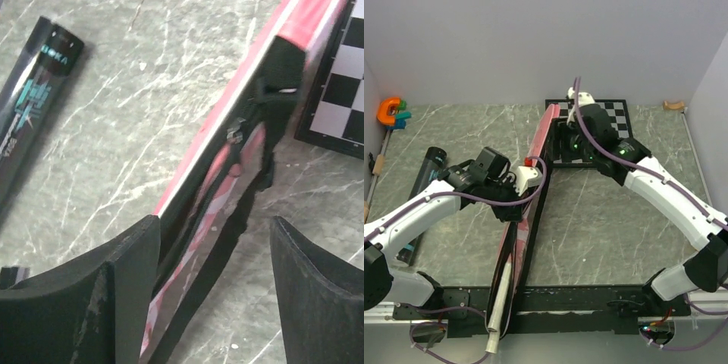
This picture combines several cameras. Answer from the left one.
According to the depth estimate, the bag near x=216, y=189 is 7.7 in from the camera.
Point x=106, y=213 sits 19.0 in from the camera.
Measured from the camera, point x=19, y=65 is 19.5 in away.
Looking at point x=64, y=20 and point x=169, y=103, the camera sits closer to point x=169, y=103.
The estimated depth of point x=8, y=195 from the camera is 22.0 in.
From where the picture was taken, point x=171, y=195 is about 8.0 in away.
